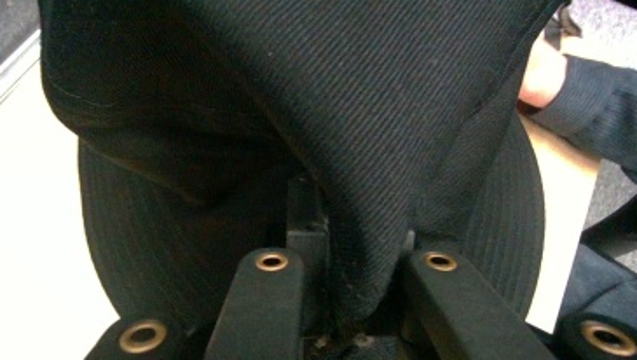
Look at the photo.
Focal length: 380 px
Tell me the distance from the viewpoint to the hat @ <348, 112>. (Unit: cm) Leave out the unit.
6.9

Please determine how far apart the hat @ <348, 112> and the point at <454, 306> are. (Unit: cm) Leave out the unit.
3.8

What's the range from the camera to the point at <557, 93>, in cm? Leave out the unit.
38.3

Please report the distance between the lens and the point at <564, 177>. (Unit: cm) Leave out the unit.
42.7

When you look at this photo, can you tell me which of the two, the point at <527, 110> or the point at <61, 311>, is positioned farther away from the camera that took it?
point at <527, 110>

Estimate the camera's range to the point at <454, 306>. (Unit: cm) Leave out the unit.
6.4

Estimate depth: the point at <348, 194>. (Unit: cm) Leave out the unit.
7.1

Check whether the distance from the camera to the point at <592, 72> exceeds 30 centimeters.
Yes

